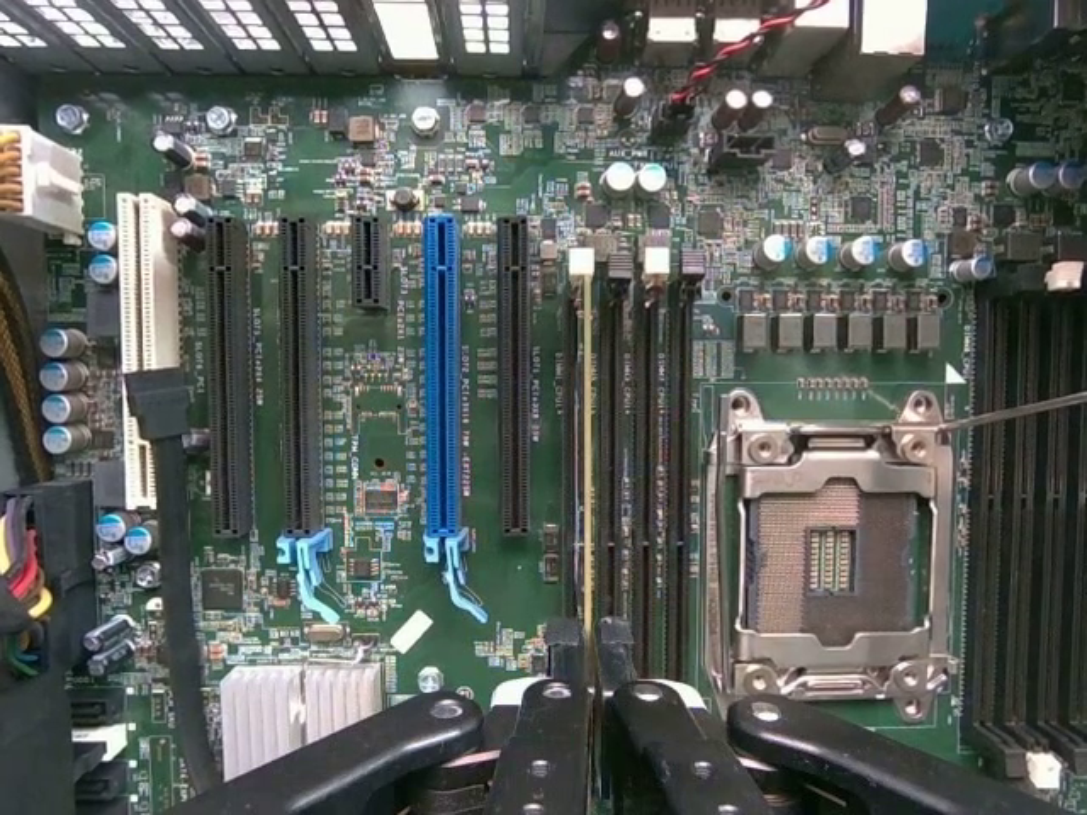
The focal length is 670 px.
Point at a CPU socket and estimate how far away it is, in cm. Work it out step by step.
Pixel: (827, 525)
Edges: (828, 423), (828, 698)
Size in pixels = 698 - 423 = 275 px
Physical size ≈ 8.4 cm
Depth = focal length × physical size / size in pixels = 670 × 8.4 / 275 = 20.5 cm
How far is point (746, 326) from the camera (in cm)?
19.6
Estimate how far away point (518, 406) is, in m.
0.196
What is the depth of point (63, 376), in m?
0.188
